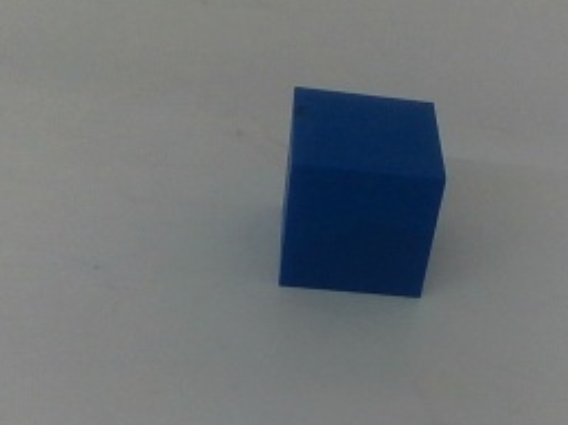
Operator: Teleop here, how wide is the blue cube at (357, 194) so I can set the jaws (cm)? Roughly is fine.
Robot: I'd put it at 5 centimetres.
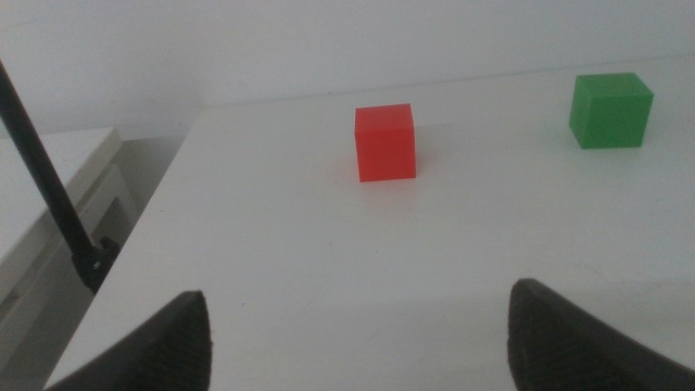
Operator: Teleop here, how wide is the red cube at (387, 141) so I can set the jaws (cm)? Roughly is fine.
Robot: I'd put it at 5 centimetres.
